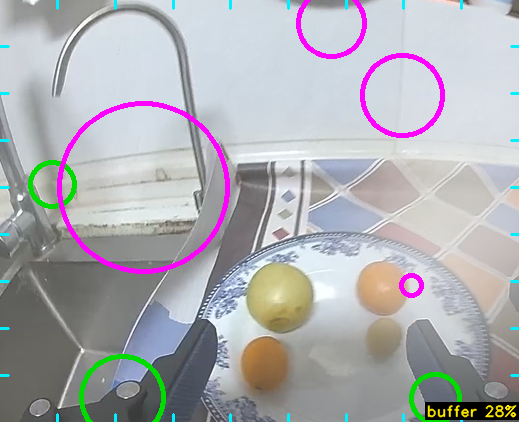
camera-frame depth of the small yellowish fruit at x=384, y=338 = 19.4 cm
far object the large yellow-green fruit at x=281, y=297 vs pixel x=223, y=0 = pixel x=223, y=0
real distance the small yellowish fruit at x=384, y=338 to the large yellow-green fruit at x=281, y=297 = 7.4 cm
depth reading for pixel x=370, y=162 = 37.4 cm
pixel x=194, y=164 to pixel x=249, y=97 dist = 11.0 cm
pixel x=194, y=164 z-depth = 42.1 cm
